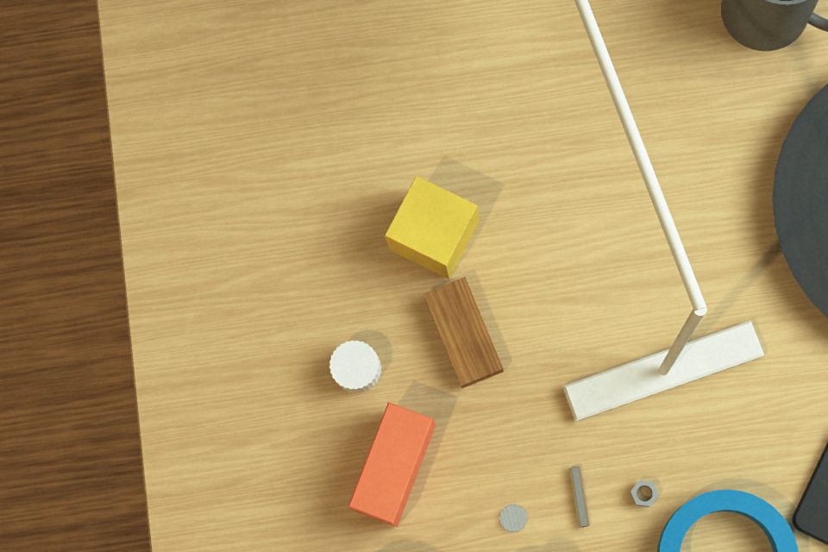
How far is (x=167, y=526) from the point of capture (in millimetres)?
1311

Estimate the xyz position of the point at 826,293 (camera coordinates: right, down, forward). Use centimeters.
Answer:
(32.9, 1.4, 129.4)

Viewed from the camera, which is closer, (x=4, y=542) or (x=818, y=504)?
(x=818, y=504)

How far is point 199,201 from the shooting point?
4.475 feet

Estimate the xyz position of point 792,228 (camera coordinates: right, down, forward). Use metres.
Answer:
(0.304, -0.038, 1.306)

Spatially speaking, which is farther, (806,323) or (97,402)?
(97,402)

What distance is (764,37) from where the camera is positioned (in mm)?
1327

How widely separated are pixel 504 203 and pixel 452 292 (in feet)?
0.302

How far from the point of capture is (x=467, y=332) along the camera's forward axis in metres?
1.308

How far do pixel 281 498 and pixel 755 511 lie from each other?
375 millimetres

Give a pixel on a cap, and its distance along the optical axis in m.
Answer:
(355,366), 1.300 m

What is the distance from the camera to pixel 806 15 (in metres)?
1.295

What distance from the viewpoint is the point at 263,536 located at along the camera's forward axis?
1.305 m

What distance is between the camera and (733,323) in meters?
1.314

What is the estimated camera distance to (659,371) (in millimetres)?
1293

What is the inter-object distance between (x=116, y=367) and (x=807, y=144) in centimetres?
111.3

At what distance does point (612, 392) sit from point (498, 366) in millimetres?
94

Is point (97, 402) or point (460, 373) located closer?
point (460, 373)
